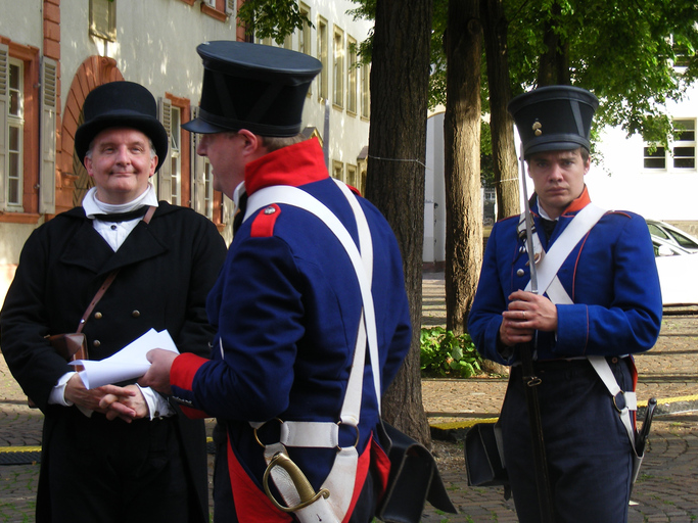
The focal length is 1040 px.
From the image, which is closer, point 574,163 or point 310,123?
point 574,163

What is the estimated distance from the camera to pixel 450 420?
837cm

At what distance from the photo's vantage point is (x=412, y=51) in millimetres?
6706

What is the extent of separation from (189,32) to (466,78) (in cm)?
978

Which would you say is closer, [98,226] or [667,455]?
[98,226]

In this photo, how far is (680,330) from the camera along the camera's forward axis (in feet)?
53.2

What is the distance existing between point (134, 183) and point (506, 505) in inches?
132

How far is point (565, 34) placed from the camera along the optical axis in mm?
14648

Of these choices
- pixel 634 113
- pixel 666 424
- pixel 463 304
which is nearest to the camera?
pixel 666 424

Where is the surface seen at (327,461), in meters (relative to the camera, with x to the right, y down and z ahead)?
(-0.05, 0.47, 2.46)

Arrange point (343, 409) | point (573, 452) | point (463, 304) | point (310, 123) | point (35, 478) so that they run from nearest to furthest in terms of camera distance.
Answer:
1. point (343, 409)
2. point (573, 452)
3. point (35, 478)
4. point (463, 304)
5. point (310, 123)

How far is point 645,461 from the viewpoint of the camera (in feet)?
23.1

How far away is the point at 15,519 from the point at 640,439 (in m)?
3.46

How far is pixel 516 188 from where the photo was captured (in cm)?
1261

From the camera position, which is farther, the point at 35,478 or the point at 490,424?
the point at 35,478

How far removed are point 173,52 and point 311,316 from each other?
58.7 feet

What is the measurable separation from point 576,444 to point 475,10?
9.33 m

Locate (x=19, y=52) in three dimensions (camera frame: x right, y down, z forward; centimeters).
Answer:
(-462, -294, 1458)

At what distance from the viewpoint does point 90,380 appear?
10.3 ft

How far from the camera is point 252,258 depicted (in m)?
2.36

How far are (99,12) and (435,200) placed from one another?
24494 mm

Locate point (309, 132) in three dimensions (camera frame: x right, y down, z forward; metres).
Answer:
(-0.11, -0.36, 2.91)

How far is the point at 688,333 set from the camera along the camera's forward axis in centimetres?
1572
